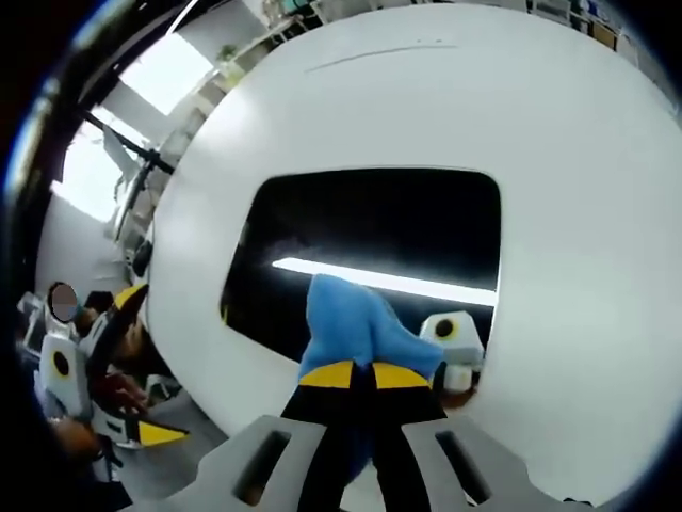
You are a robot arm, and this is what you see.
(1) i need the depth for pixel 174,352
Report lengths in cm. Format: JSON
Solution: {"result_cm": 22.9}
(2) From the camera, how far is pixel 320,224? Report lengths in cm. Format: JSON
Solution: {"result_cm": 17.5}
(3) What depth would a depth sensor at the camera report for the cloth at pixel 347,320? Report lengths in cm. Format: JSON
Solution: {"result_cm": 11.5}
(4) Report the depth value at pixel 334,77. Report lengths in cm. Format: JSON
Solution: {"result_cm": 27.0}
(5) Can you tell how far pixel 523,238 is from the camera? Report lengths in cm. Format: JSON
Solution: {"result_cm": 11.7}
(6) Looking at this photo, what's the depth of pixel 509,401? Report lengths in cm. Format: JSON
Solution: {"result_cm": 9.2}
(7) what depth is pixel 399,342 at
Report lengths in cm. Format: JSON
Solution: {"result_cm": 10.9}
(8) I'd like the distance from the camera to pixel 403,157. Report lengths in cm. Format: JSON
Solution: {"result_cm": 17.1}
